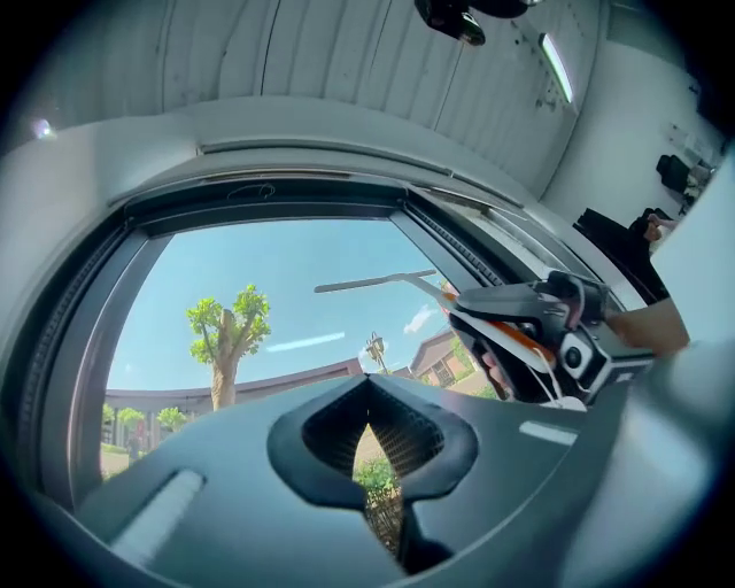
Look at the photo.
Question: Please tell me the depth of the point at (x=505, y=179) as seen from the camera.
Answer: 159.9 cm

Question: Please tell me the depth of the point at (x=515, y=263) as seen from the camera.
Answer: 27.3 cm

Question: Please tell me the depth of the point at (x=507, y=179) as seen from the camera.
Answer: 161.0 cm

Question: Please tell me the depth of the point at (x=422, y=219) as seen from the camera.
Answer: 42.2 cm

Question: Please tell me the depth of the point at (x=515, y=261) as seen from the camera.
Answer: 27.9 cm

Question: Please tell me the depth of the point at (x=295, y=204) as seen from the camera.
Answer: 36.5 cm

